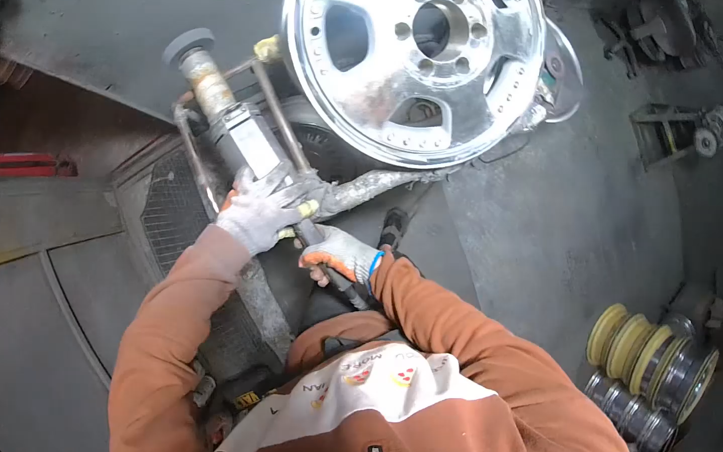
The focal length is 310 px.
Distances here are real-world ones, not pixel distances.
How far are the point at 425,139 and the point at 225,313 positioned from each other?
3.713 ft

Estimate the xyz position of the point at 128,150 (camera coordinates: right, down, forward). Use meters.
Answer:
(-1.038, -0.336, 1.055)

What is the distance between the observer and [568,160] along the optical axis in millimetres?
1238

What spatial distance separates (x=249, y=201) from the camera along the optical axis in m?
0.403

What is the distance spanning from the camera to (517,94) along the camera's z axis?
473mm

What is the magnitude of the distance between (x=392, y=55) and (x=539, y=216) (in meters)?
1.198

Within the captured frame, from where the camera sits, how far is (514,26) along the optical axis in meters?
0.397

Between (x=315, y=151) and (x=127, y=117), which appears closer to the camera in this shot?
(x=315, y=151)

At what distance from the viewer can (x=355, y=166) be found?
911 mm

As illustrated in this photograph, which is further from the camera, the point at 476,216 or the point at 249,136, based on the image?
the point at 476,216

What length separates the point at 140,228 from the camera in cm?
111.8

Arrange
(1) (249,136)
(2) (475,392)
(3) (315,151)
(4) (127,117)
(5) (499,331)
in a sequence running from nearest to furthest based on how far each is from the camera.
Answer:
(2) (475,392), (5) (499,331), (1) (249,136), (3) (315,151), (4) (127,117)

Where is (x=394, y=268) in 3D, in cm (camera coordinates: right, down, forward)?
(4.7, 6.0, 43.4)

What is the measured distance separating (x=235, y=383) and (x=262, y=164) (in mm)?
1177

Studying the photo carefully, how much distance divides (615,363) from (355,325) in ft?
5.203

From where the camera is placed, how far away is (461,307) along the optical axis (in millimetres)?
362

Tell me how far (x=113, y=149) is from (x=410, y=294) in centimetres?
142.4

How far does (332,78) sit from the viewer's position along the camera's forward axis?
39.1 cm

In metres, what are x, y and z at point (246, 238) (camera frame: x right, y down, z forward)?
(-0.157, 0.017, 0.404)

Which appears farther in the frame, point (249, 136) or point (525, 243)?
point (525, 243)

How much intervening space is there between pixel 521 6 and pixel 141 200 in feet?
4.844

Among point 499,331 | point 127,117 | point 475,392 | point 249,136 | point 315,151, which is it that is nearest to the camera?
point 475,392

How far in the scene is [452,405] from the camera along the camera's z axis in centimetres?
21.3
